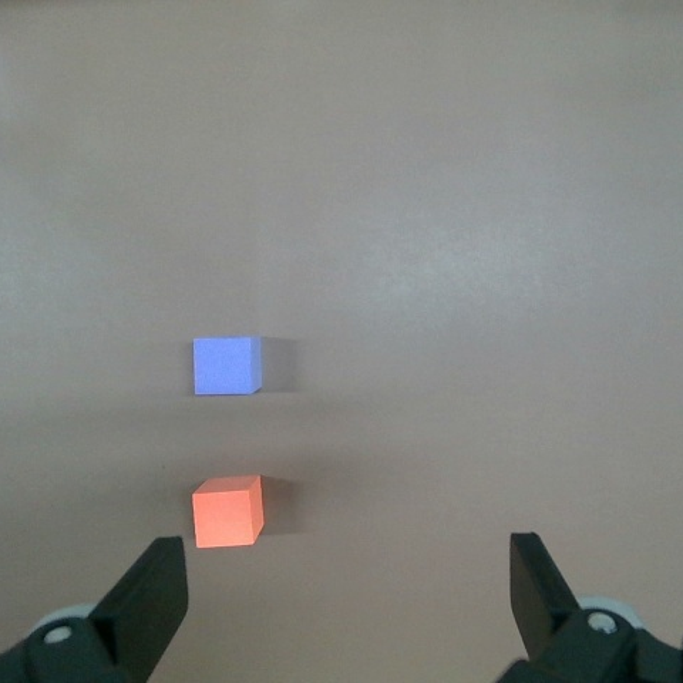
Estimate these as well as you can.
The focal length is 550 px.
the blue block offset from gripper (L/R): Left 15.0 centimeters.
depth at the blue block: 58.0 centimeters.
